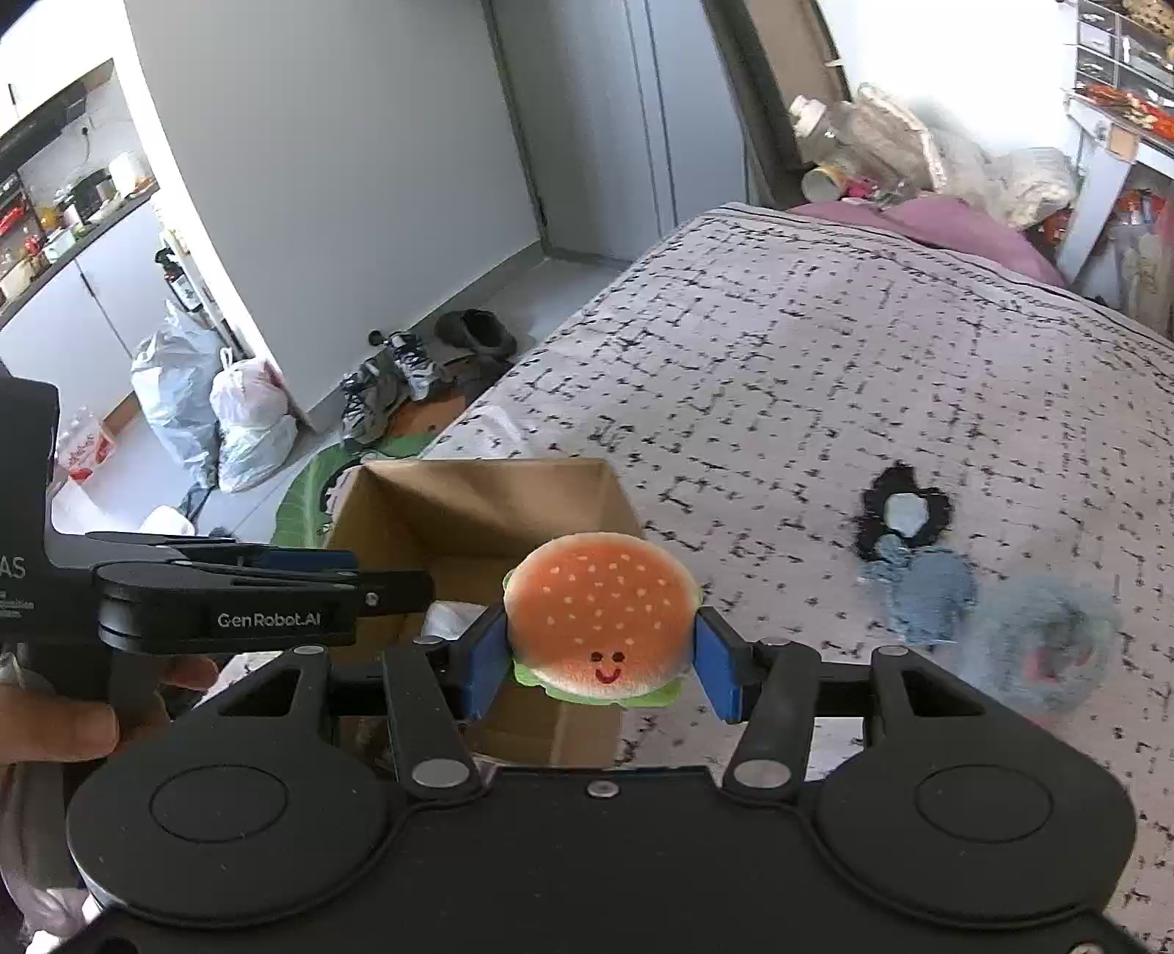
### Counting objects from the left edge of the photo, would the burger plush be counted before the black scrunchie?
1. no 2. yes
2

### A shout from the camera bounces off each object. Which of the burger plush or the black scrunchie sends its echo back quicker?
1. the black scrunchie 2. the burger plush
2

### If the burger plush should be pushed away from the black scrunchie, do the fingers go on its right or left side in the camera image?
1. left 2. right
2

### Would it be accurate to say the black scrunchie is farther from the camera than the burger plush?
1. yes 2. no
1

